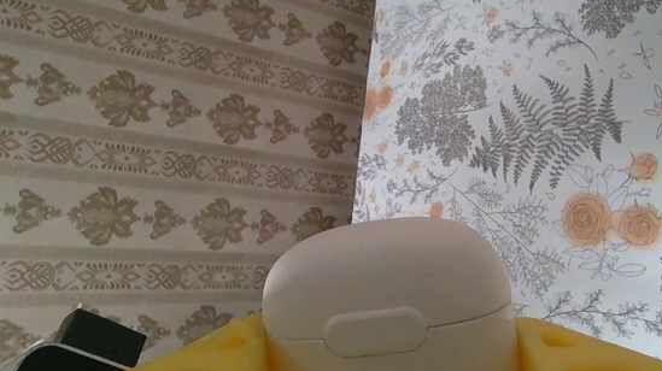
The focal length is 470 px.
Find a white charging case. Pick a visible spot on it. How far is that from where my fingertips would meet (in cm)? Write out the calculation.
Where the fingertips would meet: pixel (395, 342), depth ≈ 9.3 cm
White charging case: pixel (390, 317), depth ≈ 7.5 cm
Ahead = object depth - fingertip depth = 7.5 - 9.3 = -1.8 cm
Right of the fingertips ≈ -0.1 cm
Down from the fingertips ≈ -1.1 cm
Distance = sqrt(ahead^2 + right^2 + down^2) = sqrt((-1.8)^2 + (-0.1)^2 + (-1.1)^2) = 2.1 cm
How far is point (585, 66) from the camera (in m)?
0.368
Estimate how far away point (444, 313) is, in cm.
7.5
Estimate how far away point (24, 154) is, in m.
0.511
